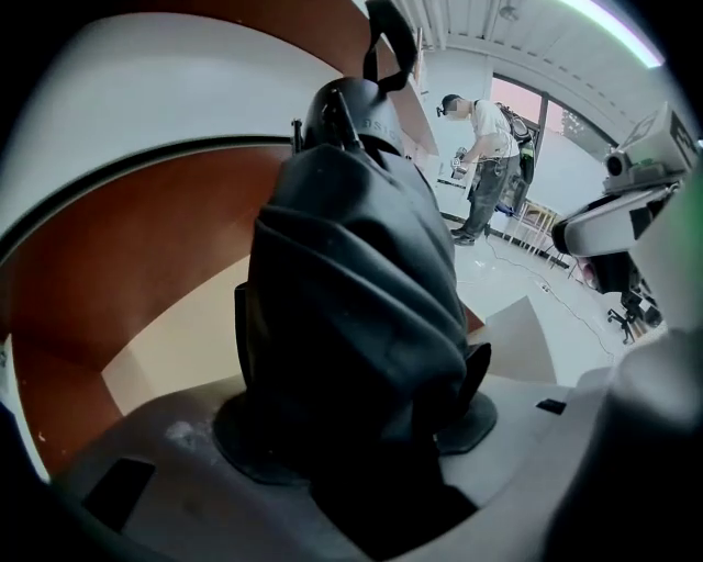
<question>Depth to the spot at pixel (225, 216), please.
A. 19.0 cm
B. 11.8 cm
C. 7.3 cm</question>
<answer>B</answer>
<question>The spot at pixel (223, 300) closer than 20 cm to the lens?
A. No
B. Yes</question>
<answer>B</answer>
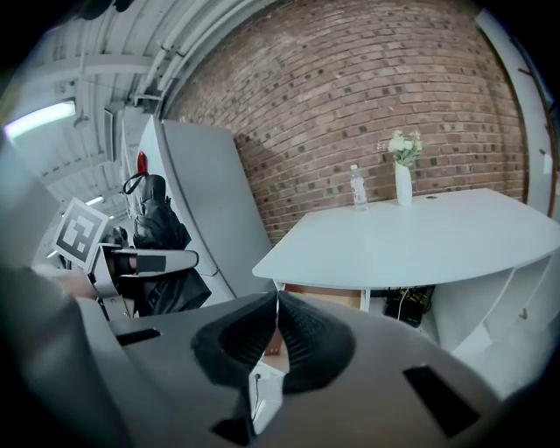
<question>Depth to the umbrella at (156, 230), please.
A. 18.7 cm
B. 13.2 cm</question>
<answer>B</answer>
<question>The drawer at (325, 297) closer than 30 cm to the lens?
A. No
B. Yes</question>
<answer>A</answer>
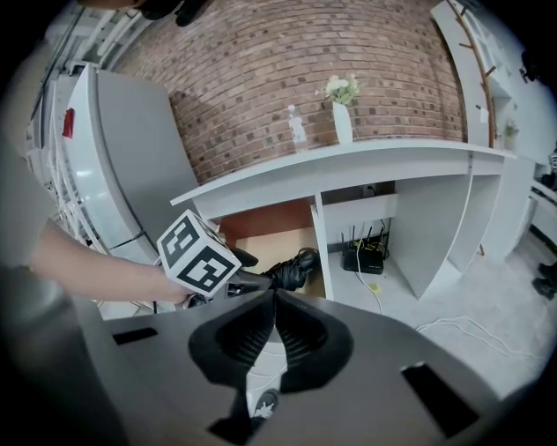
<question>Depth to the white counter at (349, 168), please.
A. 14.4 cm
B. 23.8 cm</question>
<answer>B</answer>
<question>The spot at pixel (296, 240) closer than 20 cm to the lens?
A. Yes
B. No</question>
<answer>B</answer>
